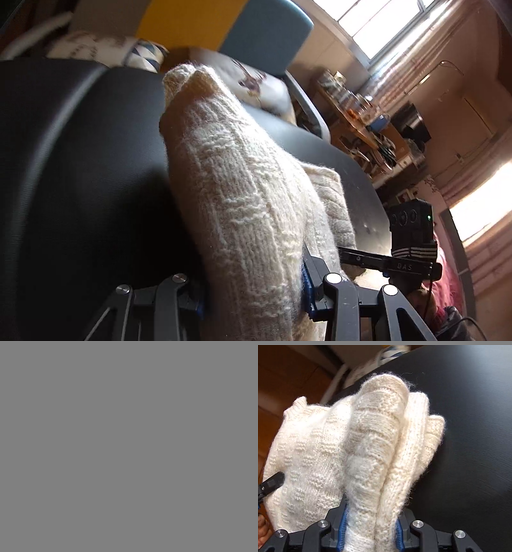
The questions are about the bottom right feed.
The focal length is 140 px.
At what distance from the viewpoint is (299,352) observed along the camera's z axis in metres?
1.108

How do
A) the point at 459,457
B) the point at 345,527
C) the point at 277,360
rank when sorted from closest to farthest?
the point at 345,527 → the point at 459,457 → the point at 277,360

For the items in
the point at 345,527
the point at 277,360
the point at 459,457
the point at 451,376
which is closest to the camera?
the point at 345,527

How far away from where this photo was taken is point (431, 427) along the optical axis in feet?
0.423

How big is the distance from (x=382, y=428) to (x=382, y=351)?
790 millimetres

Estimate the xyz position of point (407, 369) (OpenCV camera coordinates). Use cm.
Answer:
(5.3, -17.3, 28.2)

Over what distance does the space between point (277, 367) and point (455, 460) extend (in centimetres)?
162.5

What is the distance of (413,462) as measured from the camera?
0.100 m

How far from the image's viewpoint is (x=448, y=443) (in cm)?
15.0

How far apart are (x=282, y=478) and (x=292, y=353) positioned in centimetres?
165.1

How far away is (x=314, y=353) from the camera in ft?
3.607

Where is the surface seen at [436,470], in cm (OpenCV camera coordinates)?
(5.6, 2.3, 14.7)

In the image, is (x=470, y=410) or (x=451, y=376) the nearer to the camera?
(x=470, y=410)

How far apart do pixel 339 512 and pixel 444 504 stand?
0.317ft

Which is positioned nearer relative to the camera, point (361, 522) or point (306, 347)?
point (361, 522)

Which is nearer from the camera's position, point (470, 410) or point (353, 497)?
point (353, 497)

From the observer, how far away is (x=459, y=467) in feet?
0.428

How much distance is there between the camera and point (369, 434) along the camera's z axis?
9.6 cm

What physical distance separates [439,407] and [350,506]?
0.165 metres

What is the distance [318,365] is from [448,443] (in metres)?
1.702

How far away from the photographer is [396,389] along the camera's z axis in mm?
102

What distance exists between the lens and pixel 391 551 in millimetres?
80

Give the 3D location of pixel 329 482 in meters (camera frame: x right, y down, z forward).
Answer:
(-0.051, 0.031, 0.124)
